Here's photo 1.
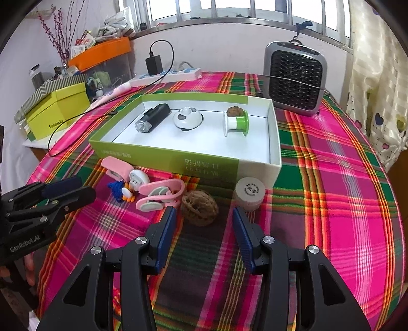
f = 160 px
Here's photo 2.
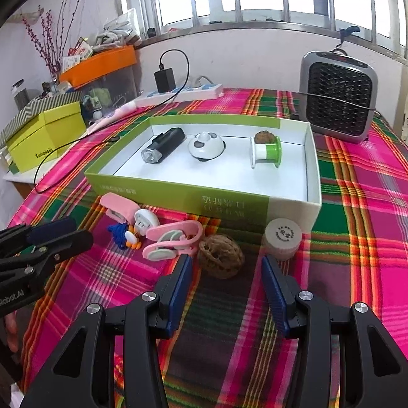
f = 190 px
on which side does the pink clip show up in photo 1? left
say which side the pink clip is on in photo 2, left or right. left
